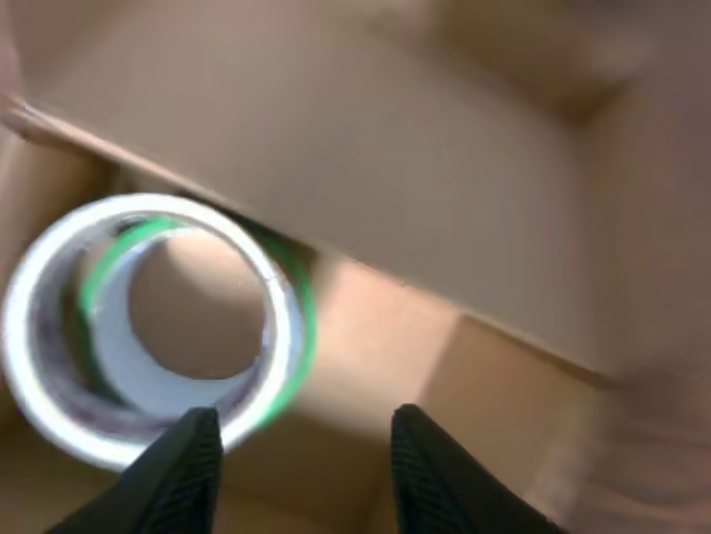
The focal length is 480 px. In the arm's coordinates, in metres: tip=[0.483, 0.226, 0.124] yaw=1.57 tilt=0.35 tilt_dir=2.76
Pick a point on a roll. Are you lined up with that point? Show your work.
Roll: pixel (36, 341)
Spot straight below the gripper: (281, 359)
Error right in the picture ~ -0.080 m
Error up in the picture ~ 0.002 m
Picture right, in the arm's axes = (cos(yaw), sin(yaw)) = (cos(1.57), sin(1.57)) = (0.001, 1.000)
Picture up, in the arm's axes = (-sin(yaw), cos(yaw)) = (-1.000, 0.001)
Move = error right * picture right + error up * picture up = -0.080 * (0.001, 1.000) + 0.002 * (-1.000, 0.001) = (-0.002, -0.080) m
New position = tip + move = (0.483, 0.226) + (-0.002, -0.080) = (0.481, 0.146) m
Distance to move = sqrt((-0.002)**2 + (-0.080)**2) = 0.080 m
Lined up (within 0.02 m)? 0.080 >= 0.02, so no
